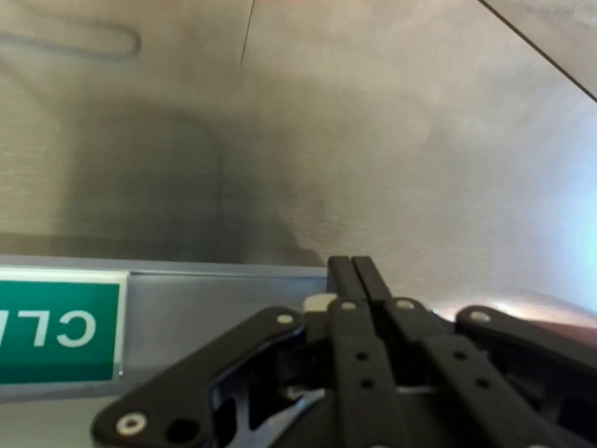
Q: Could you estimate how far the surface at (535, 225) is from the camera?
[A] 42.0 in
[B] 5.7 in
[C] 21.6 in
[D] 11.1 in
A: D
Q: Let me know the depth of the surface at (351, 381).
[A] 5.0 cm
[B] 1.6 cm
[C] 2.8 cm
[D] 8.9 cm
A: D
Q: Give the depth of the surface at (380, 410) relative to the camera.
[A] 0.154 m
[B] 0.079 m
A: B
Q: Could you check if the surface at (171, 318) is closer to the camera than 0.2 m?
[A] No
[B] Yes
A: B
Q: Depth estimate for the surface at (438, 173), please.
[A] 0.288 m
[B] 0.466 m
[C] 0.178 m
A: A
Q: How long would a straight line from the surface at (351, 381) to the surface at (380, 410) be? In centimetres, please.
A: 1.1 cm
